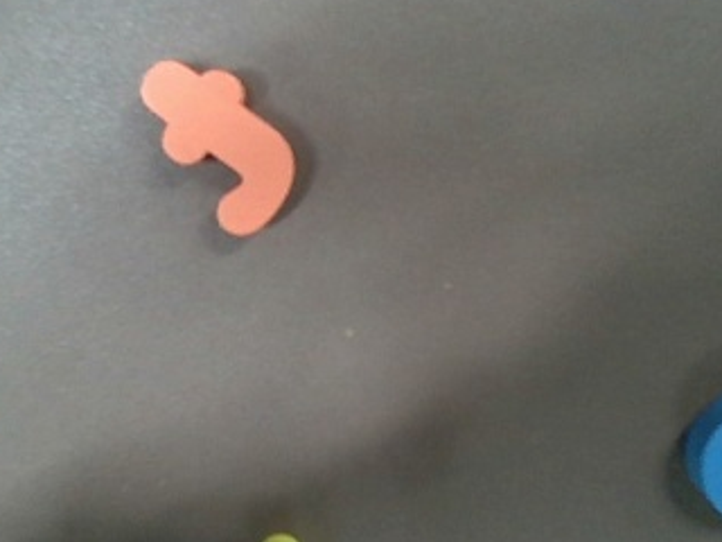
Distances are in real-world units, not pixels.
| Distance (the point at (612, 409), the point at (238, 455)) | 0.070 m |
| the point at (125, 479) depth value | 0.162 m |
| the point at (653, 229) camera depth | 0.159 m |
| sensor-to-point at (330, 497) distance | 0.164 m |
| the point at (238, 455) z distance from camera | 0.162 m |
